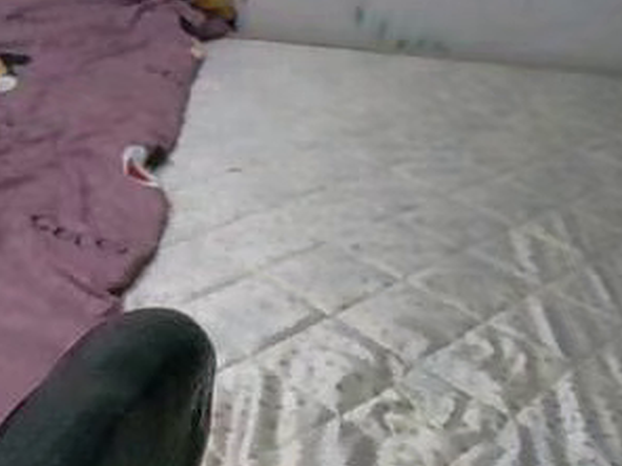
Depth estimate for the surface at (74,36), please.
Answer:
around 126.4 centimetres
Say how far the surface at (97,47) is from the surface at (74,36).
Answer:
around 4.2 centimetres
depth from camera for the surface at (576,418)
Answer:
around 65.0 centimetres
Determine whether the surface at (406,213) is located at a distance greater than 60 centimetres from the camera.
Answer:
yep
